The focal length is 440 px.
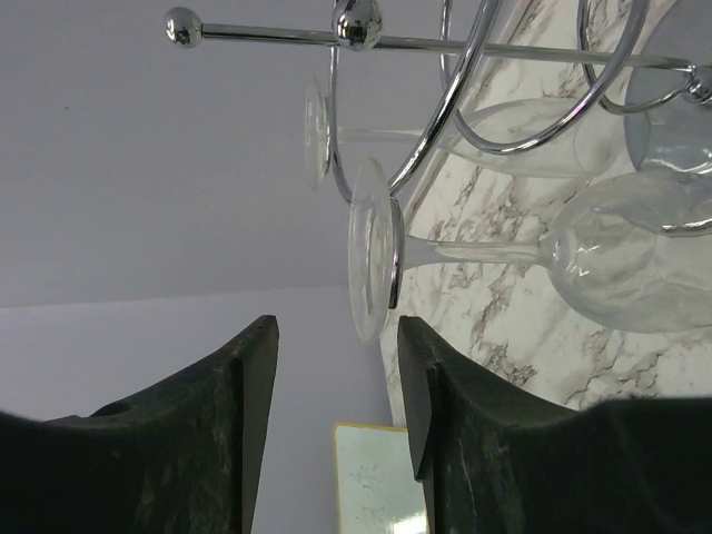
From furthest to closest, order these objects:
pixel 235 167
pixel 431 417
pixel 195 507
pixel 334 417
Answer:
pixel 334 417
pixel 235 167
pixel 431 417
pixel 195 507

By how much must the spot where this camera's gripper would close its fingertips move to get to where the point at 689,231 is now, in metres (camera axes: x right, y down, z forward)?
(0.128, -0.032, 0.009)

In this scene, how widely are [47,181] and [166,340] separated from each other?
17.84 inches

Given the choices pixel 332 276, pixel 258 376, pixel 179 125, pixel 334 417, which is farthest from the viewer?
pixel 332 276

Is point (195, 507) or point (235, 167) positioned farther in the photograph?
point (235, 167)

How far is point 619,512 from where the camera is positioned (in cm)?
3.4

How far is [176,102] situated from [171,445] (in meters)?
0.56

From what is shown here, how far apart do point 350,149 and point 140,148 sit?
29.3cm

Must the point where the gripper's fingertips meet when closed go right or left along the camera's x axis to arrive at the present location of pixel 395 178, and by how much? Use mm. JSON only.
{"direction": "right", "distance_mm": 20}

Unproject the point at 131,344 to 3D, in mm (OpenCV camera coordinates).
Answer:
(-495, 165, 952)

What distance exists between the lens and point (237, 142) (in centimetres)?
61.0

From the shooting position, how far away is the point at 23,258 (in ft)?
2.55

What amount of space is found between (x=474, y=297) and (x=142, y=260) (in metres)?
0.64

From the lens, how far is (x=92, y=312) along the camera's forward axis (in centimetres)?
96.6

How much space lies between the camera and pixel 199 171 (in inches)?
25.60

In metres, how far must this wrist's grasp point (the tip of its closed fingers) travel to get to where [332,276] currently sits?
0.90

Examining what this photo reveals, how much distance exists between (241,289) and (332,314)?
0.22m

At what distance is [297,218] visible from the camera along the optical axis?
0.81m

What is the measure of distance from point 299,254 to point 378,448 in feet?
1.36

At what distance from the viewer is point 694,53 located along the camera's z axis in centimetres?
24.7

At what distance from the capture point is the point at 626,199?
17.0 cm

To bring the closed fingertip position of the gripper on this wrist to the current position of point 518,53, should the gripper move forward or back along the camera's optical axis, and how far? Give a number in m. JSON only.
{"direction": "forward", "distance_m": 0.045}

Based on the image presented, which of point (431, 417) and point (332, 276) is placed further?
point (332, 276)

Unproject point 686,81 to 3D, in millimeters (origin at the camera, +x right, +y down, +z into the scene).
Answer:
(183, -104, 241)

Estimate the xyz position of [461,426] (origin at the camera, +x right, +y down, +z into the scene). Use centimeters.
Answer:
(1.6, 2.5, 6.8)

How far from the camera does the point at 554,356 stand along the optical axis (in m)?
0.42

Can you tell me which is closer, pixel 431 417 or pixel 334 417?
pixel 431 417
